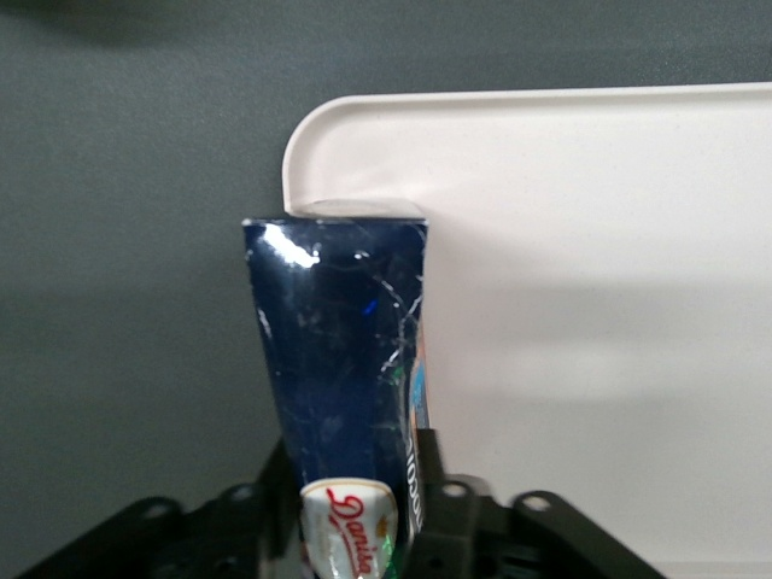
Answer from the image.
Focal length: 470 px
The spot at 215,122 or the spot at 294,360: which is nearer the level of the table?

the spot at 215,122

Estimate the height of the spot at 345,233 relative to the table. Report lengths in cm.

12.7 cm

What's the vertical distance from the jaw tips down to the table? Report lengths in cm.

8.0 cm

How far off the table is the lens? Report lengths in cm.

22.9 cm

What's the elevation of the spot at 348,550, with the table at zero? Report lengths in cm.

12.6 cm

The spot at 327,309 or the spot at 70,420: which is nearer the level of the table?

the spot at 70,420

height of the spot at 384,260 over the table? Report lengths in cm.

12.5 cm

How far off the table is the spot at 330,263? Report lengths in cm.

12.8 cm

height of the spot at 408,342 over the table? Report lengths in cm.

12.0 cm

